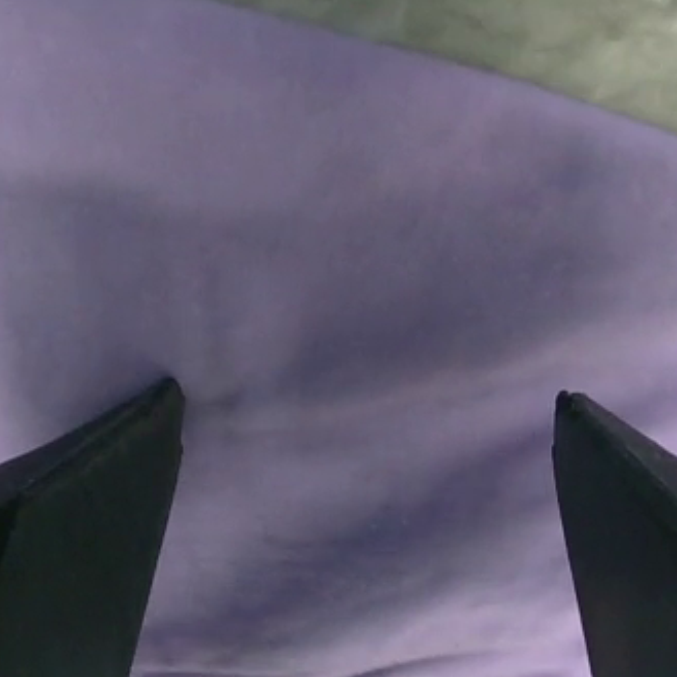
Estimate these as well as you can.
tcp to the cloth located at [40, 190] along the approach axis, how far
1.3 cm from the fingertips.
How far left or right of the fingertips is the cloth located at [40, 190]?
5.0 cm to the left to line up with the cloth located at [40, 190].
